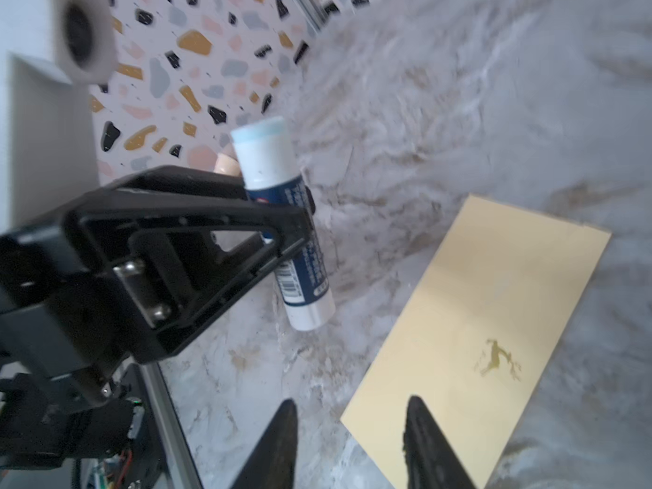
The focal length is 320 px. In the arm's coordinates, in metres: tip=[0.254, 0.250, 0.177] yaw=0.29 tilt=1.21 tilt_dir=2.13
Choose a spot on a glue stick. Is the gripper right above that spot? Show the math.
Glue stick: at (272, 176)
Where the gripper would land: (493, 454)
Offset right in the image ~ -0.017 m
Offset up in the image ~ 0.079 m
Image right, in the arm's axes = (cos(yaw), sin(yaw)) = (cos(0.29), sin(0.29)) = (0.958, 0.286)
Image up, in the arm's axes = (-sin(yaw), cos(yaw)) = (-0.286, 0.958)
Move = offset right * image right + offset up * image up = -0.017 * (0.958, 0.286) + 0.079 * (-0.286, 0.958) = (-0.039, 0.071) m
New position = tip + move = (0.254, 0.250) + (-0.039, 0.071) = (0.215, 0.321) m
Length of the move = sqrt((-0.039)**2 + 0.071**2) = 0.081 m
Lined up (within 0.02 m)? 0.081 >= 0.02, so no
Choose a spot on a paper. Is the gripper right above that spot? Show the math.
Paper: at (469, 345)
Where the gripper would land: (493, 454)
Offset right in the image ~ 0.000 m
Offset up in the image ~ 0.064 m
Image right, in the arm's axes = (cos(yaw), sin(yaw)) = (cos(0.29), sin(0.29)) = (0.958, 0.286)
Image up, in the arm's axes = (-sin(yaw), cos(yaw)) = (-0.286, 0.958)
Move = offset right * image right + offset up * image up = 0.000 * (0.958, 0.286) + 0.064 * (-0.286, 0.958) = (-0.018, 0.061) m
New position = tip + move = (0.254, 0.250) + (-0.018, 0.061) = (0.236, 0.311) m
Length of the move = sqrt((-0.018)**2 + 0.061**2) = 0.064 m
Lined up (within 0.02 m)? 0.064 >= 0.02, so no
